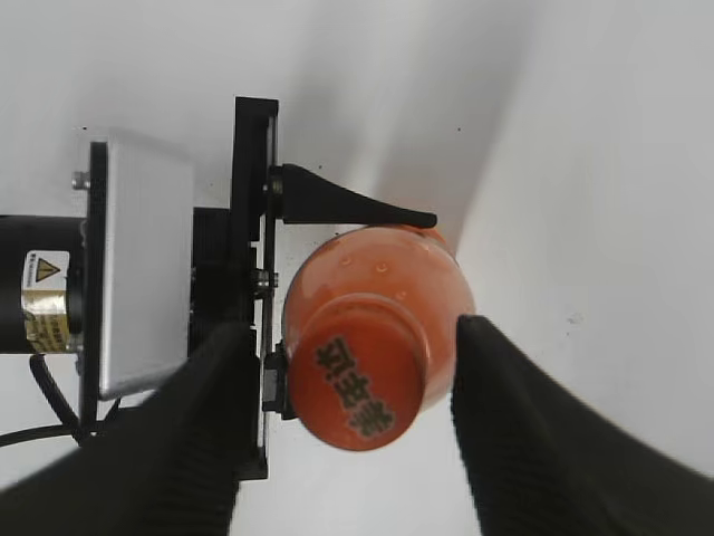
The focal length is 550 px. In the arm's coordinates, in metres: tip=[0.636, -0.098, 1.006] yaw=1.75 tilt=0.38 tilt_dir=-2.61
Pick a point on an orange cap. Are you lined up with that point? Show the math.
Orange cap: pixel (355, 376)
Going straight down, the gripper lands at: (354, 362)
Error right in the image ≈ 0.001 m
Error up in the image ≈ -0.001 m
Image right, in the arm's axes = (cos(yaw), sin(yaw)) = (cos(1.75), sin(1.75)) = (-0.178, 0.984)
Image up, in the arm's axes = (-sin(yaw), cos(yaw)) = (-0.984, -0.178)
Move = error right × image right + error up × image up = 0.001 × (-0.178, 0.984) + (-0.001) × (-0.984, -0.178) = (0.001, 0.001) m
Goal = tip + move = (0.636, -0.098) + (0.001, 0.001) = (0.637, -0.097) m
Length of the move = √(0.001² + 0.001²) = 0.001 m
Lined up (within 0.02 m)? 0.001 < 0.02, so yes
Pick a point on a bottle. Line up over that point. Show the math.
Bottle: pixel (343, 356)
Going straight down, the gripper lands at: (354, 362)
Error right in the image ≈ -0.001 m
Error up in the image ≈ 0.003 m
Image right, in the arm's axes = (cos(yaw), sin(yaw)) = (cos(1.75), sin(1.75)) = (-0.178, 0.984)
Image up, in the arm's axes = (-sin(yaw), cos(yaw)) = (-0.984, -0.178)
Move = error right × image right + error up × image up = -0.001 × (-0.178, 0.984) + 0.003 × (-0.984, -0.178) = (-0.003, -0.002) m
Goal = tip + move = (0.636, -0.098) + (-0.003, -0.002) = (0.633, -0.100) m
Length of the move = √((-0.003)² + (-0.002)²) = 0.004 m
Lined up before moving (within 0.02 m)? 0.004 < 0.02, so yes
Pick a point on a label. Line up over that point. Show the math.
Label: pixel (46, 267)
Going straight down, the gripper lands at: (354, 362)
Error right in the image ≈ -0.128 m
Error up in the image ≈ 0.012 m
Image right, in the arm's axes = (cos(yaw), sin(yaw)) = (cos(1.75), sin(1.75)) = (-0.178, 0.984)
Image up, in the arm's axes = (-sin(yaw), cos(yaw)) = (-0.984, -0.178)
Move = error right × image right + error up × image up = -0.128 × (-0.178, 0.984) + 0.012 × (-0.984, -0.178) = (0.011, -0.128) m
Goal = tip + move = (0.636, -0.098) + (0.011, -0.128) = (0.647, -0.226) m
Length of the move = √(0.011² + (-0.128)²) = 0.128 m
Lined up before moving (within 0.02 m)? 0.128 ≥ 0.02, so no
